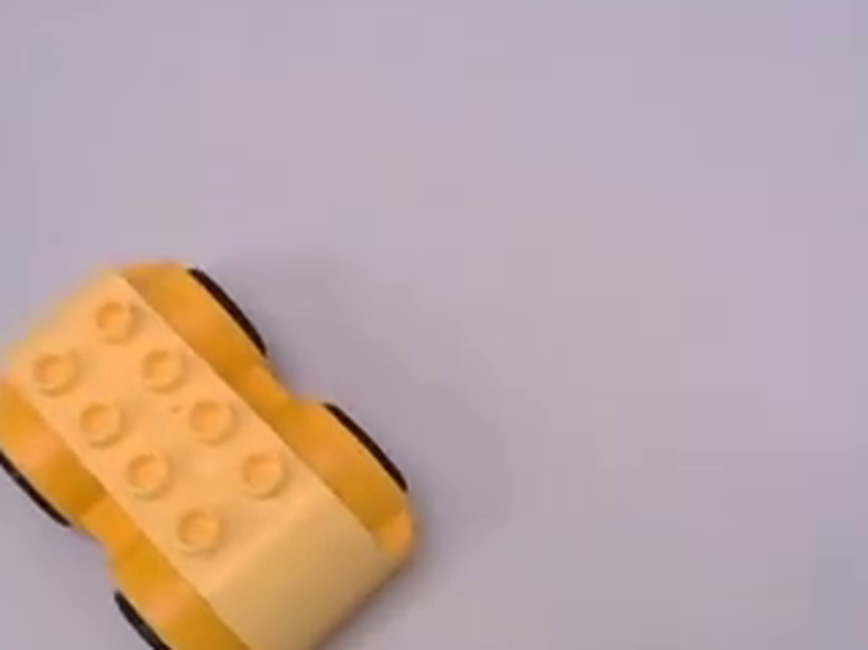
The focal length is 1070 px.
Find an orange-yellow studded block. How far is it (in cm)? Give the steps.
Pixel: (246, 515)
Endpoints: (43, 325), (340, 621)
Span in the image = sqrt((340 - 43)^2 + (621 - 325)^2) = 419 px
Real span: about 8.7 cm
Depth = focal length * real span / span in the image = 1070 * 8.7 / 419 = 22.2 cm
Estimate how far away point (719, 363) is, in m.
0.25
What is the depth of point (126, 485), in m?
0.20
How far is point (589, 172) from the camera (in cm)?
26.8
